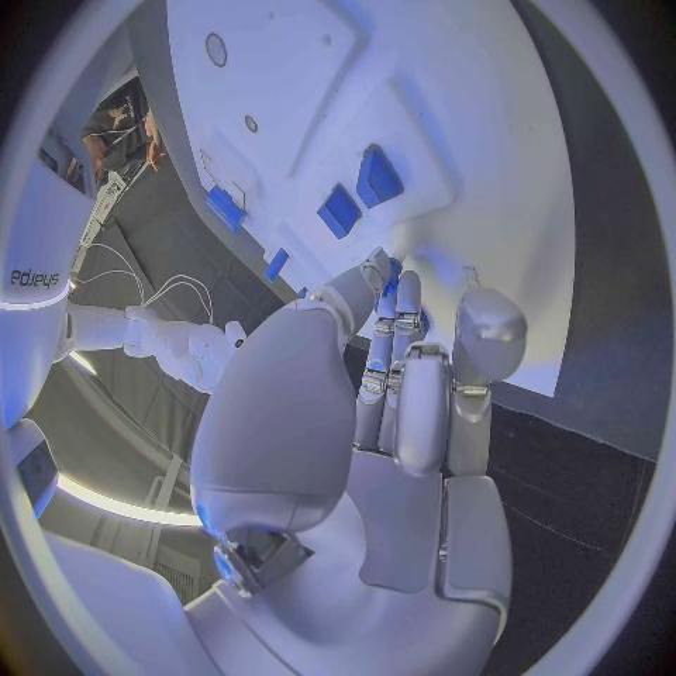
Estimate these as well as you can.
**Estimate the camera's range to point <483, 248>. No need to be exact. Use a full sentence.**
The camera sees point <483, 248> at a depth of 8 centimetres.

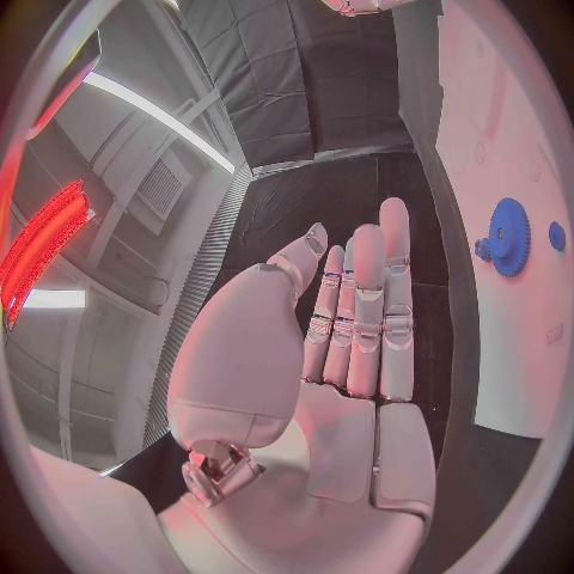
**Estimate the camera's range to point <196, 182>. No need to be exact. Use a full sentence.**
The camera sees point <196, 182> at a depth of 184 centimetres.

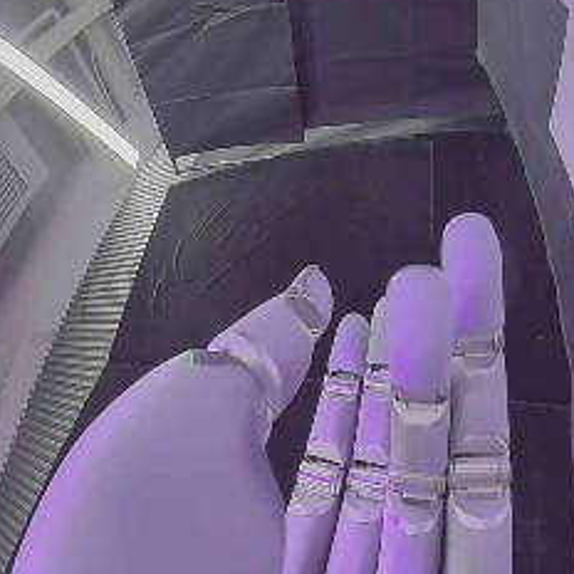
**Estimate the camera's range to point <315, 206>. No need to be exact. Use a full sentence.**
The camera sees point <315, 206> at a depth of 110 centimetres.

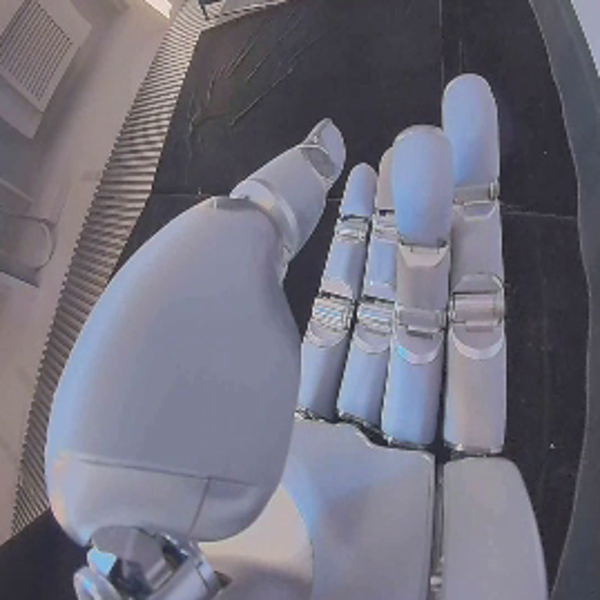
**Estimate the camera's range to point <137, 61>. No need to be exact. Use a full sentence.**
The camera sees point <137, 61> at a depth of 141 centimetres.

